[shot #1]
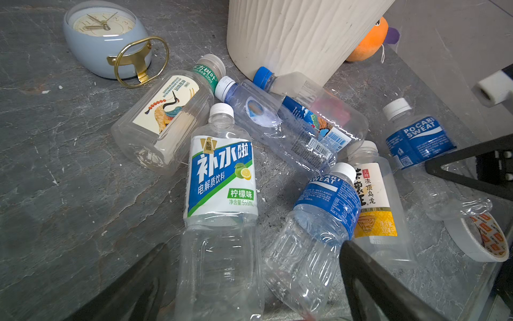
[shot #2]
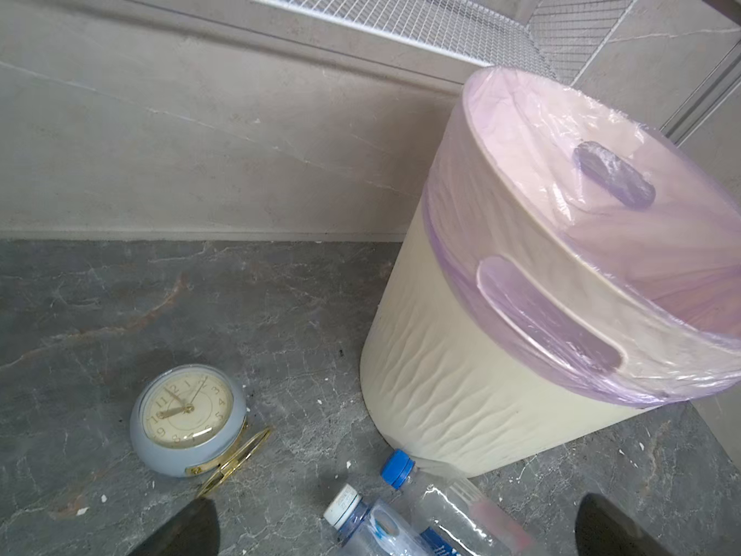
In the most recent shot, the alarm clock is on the left.
